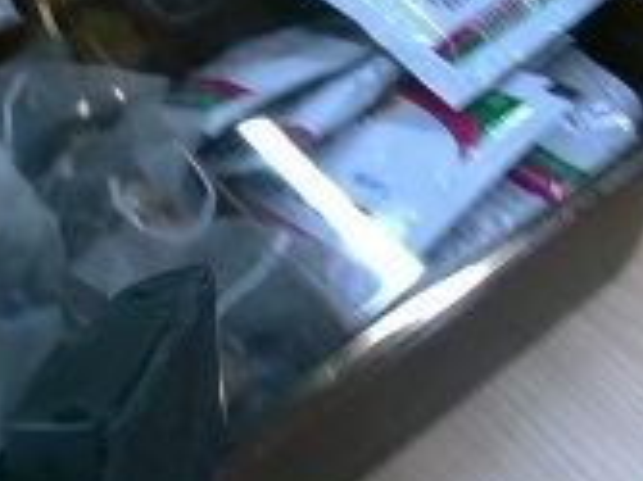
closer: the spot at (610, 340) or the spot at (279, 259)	spot at (279, 259)
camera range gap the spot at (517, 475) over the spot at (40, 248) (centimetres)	3.0
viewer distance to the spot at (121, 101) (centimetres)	18.9
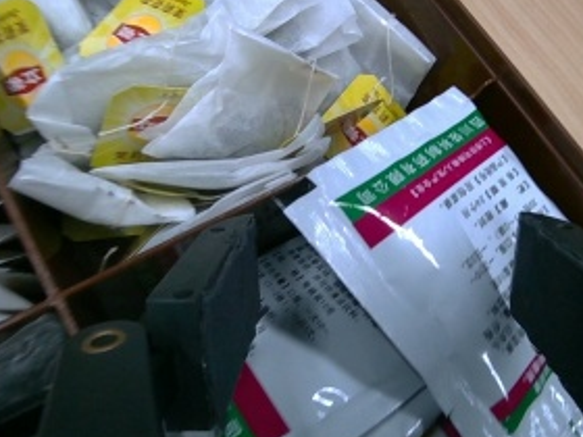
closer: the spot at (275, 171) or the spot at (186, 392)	spot at (186, 392)
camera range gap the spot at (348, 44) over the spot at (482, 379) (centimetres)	4.6
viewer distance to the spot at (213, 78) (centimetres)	11.9
